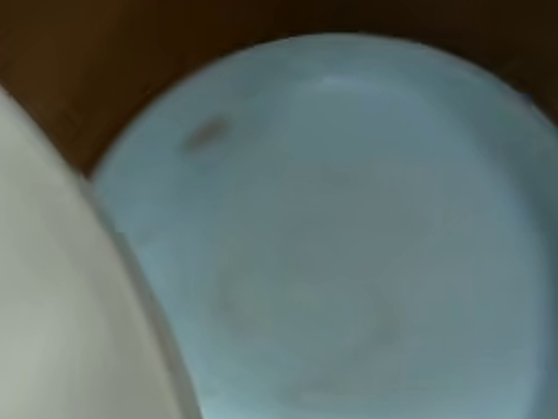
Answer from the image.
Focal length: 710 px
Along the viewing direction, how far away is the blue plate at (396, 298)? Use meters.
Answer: The blue plate at (396, 298) sits about 0.241 meters away.
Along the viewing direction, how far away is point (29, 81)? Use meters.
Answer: Point (29, 81) sits about 0.278 meters away.
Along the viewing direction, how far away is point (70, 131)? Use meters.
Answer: Point (70, 131) sits about 0.273 meters away.
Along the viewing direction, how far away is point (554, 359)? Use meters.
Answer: Point (554, 359) sits about 0.232 meters away.
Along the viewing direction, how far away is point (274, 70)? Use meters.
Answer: Point (274, 70) sits about 0.252 meters away.
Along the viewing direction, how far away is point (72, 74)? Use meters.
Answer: Point (72, 74) sits about 0.274 meters away.
